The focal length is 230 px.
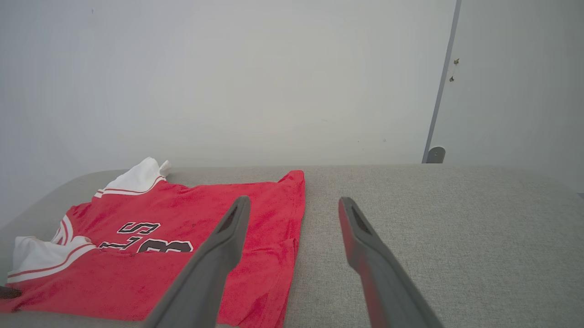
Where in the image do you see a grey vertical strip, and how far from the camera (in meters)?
[436,109], 0.543 meters

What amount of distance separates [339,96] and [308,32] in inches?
6.15

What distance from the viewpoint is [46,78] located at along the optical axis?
23.33 inches

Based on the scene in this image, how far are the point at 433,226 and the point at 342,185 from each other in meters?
0.136

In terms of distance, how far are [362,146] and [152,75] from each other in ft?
1.866

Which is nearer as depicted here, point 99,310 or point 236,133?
point 99,310

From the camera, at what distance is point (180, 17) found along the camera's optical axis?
47.9 cm

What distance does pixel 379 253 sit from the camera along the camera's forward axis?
74mm

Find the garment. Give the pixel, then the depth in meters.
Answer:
(182, 210), 0.364 meters

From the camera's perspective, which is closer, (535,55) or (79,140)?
(535,55)

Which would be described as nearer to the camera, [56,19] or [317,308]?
[317,308]

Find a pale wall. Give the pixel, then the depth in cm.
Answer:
(228, 82), 54.8 cm

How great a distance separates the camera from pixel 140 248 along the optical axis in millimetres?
310

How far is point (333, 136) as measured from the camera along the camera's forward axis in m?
0.598

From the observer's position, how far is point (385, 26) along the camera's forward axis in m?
0.447

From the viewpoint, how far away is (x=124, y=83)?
57.6 centimetres

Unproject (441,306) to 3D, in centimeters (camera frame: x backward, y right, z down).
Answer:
(-21.5, 14.6, 14.1)

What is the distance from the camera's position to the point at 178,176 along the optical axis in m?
0.476

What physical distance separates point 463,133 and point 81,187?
959 millimetres

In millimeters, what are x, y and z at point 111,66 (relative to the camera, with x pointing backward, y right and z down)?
(-558, -461, -244)
